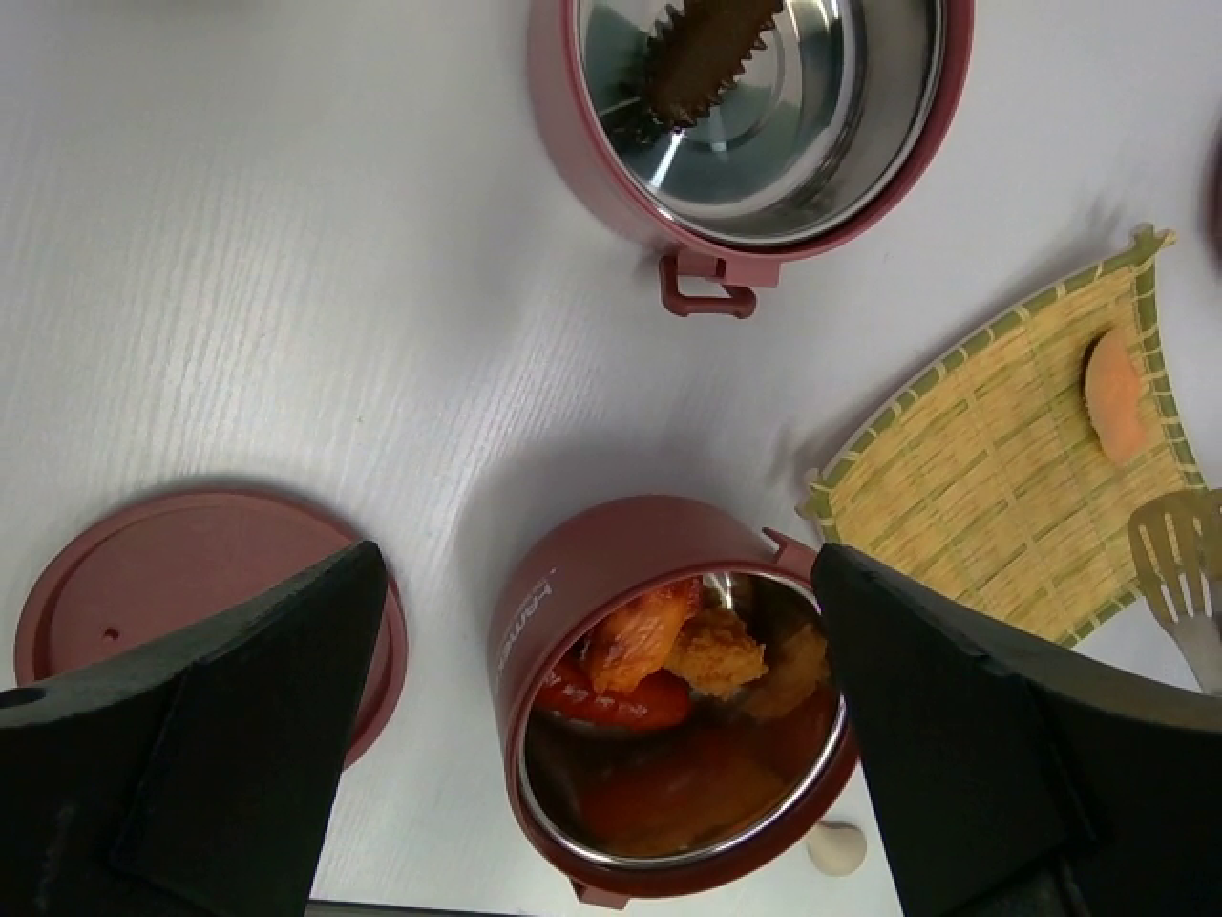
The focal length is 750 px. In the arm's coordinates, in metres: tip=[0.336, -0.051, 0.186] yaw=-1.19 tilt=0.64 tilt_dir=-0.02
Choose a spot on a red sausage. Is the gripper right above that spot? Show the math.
Red sausage: at (659, 705)
Where the gripper would land: (491, 398)
Offset right in the image ≈ 0.069 m
Offset up in the image ≈ -0.142 m
Image right, in the arm's axes = (cos(yaw), sin(yaw)) = (cos(-1.19), sin(-1.19)) = (0.372, -0.928)
Image up, in the arm's axes = (-sin(yaw), cos(yaw)) = (0.928, 0.372)
Move = offset right * image right + offset up * image up = 0.069 * (0.372, -0.928) + (-0.142) * (0.928, 0.372) = (-0.106, -0.117) m
Target = tip + move = (0.336, -0.051) + (-0.106, -0.117) = (0.230, -0.168) m
Distance to move = sqrt((-0.106)^2 + (-0.117)^2) = 0.158 m
Lined up (within 0.02 m)? 0.158 >= 0.02, so no
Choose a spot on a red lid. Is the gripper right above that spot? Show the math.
Red lid: at (176, 558)
Where the gripper would land: (491, 398)
Offset right in the image ≈ -0.126 m
Offset up in the image ≈ -0.057 m
Image right, in the arm's axes = (cos(yaw), sin(yaw)) = (cos(-1.19), sin(-1.19)) = (0.372, -0.928)
Image up, in the arm's axes = (-sin(yaw), cos(yaw)) = (0.928, 0.372)
Move = offset right * image right + offset up * image up = -0.126 * (0.372, -0.928) + (-0.057) * (0.928, 0.372) = (-0.100, 0.096) m
Target = tip + move = (0.336, -0.051) + (-0.100, 0.096) = (0.236, 0.045) m
Distance to move = sqrt((-0.100)^2 + 0.096^2) = 0.139 m
Lined up (within 0.02 m)? 0.139 >= 0.02, so no
